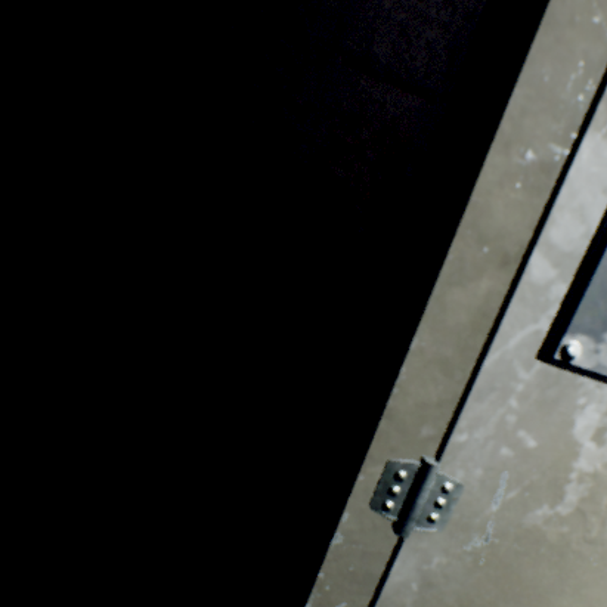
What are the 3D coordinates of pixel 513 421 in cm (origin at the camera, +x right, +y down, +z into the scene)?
(24, 13, 50)

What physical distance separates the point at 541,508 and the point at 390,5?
0.70m

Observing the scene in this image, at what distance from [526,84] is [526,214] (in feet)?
0.39

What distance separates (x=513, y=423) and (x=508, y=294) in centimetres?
15

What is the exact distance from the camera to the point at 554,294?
48 centimetres

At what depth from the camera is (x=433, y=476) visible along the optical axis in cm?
50

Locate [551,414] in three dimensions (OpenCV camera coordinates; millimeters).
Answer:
(280, 126, 501)

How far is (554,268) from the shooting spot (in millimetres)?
473

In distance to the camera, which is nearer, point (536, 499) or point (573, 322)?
point (573, 322)

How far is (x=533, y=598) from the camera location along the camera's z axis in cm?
54

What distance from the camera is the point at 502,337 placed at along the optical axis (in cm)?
48

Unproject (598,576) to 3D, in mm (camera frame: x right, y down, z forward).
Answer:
(377, 348, 541)

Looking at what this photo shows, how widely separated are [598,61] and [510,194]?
140 millimetres

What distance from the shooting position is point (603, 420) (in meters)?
0.50

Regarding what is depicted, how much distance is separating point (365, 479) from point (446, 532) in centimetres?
12

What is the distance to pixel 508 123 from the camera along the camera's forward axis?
0.46 meters

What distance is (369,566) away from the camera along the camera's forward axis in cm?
54

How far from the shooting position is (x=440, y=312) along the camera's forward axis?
491mm

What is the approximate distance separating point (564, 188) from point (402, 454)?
0.32 meters
